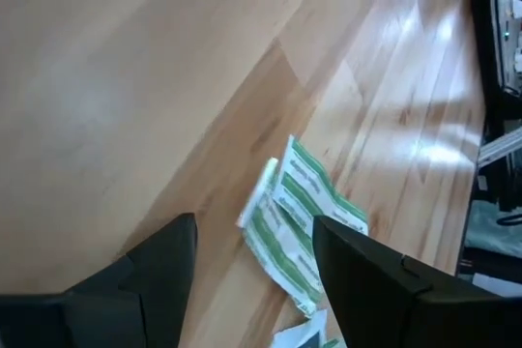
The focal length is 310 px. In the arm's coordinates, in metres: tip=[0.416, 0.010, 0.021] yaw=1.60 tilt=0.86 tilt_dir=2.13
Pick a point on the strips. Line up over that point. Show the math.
Strips: at (298, 224)
Going straight down, the gripper lands at: (227, 227)
Error right in the image ≈ 0.041 m
Error up in the image ≈ -0.002 m
Image right, in the arm's axes = (cos(yaw), sin(yaw)) = (cos(1.60), sin(1.60)) = (-0.029, 1.000)
Image up, in the arm's axes = (-sin(yaw), cos(yaw)) = (-1.000, -0.029)
Move = error right × image right + error up × image up = 0.041 × (-0.029, 1.000) + (-0.002) × (-1.000, -0.029) = (0.001, 0.041) m
New position = tip + move = (0.416, 0.010) + (0.001, 0.041) = (0.417, 0.051) m
Length of the move = √(0.001² + 0.041²) = 0.041 m
Lined up already (within 0.02 m)? 0.041 ≥ 0.02, so no
